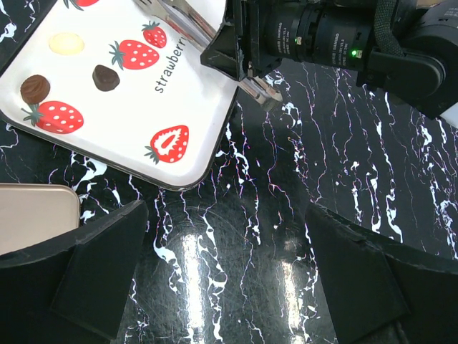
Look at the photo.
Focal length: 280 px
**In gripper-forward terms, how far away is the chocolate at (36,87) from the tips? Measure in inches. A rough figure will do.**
8 in

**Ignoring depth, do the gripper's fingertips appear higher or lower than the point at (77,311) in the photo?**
higher

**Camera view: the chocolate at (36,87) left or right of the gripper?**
left

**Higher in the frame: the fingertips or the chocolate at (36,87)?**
the chocolate at (36,87)

